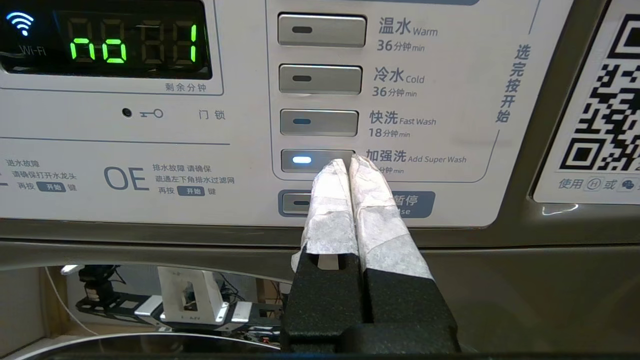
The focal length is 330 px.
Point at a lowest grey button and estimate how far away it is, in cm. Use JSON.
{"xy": [305, 79], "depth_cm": 11.9}
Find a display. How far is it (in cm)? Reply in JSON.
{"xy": [114, 38], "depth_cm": 11.2}
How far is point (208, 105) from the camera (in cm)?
12.3
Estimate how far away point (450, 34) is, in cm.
11.3
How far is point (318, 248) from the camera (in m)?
0.085
